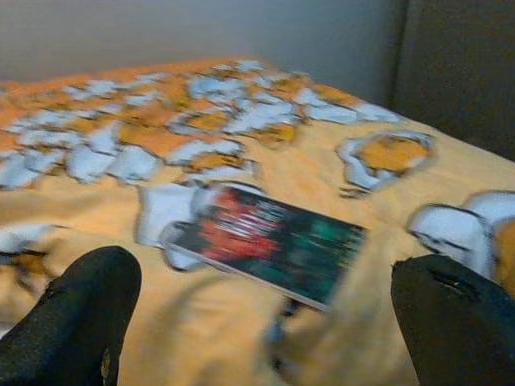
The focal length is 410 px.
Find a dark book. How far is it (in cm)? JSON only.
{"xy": [269, 239], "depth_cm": 48.0}
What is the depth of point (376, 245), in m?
0.482
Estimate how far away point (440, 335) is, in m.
0.079
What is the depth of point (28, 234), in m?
0.421
